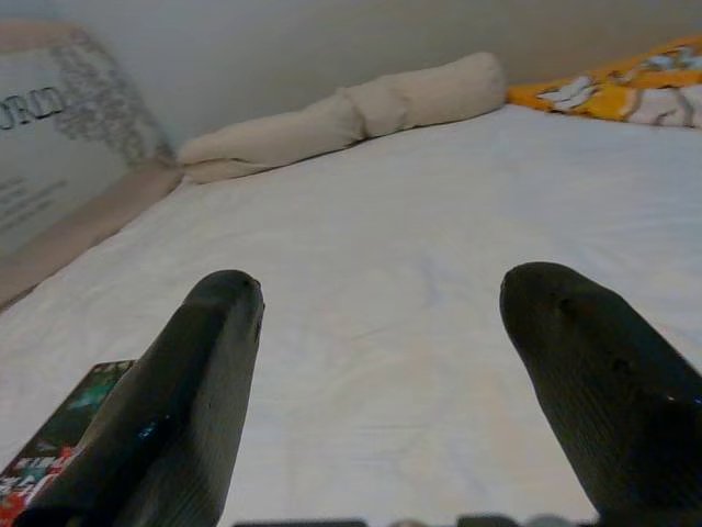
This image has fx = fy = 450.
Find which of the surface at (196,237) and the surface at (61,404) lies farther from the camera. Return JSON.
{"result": "surface at (196,237)"}
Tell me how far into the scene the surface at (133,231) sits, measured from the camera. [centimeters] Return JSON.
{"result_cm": 95.3}
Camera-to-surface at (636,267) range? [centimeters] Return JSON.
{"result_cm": 40.1}
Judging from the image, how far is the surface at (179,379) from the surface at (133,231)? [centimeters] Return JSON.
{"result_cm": 99.7}
